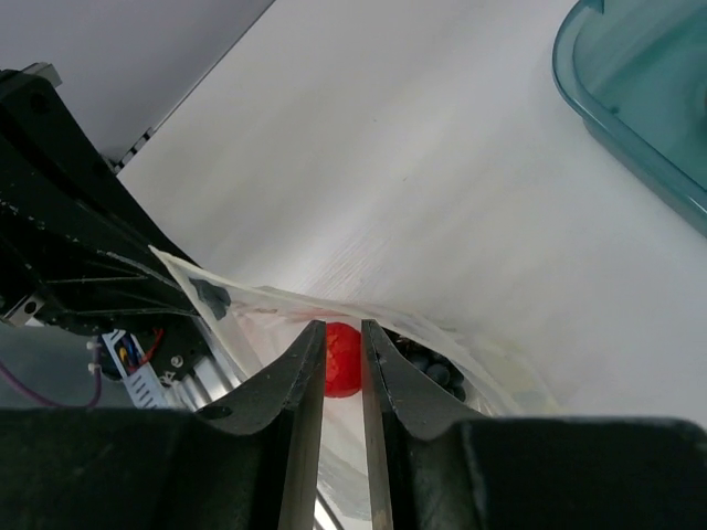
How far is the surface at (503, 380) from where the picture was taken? approx. 376 mm
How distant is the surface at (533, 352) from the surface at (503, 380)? approx. 35 mm
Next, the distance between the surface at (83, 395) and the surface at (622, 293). approx. 618 mm
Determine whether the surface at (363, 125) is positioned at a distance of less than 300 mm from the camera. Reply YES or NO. NO
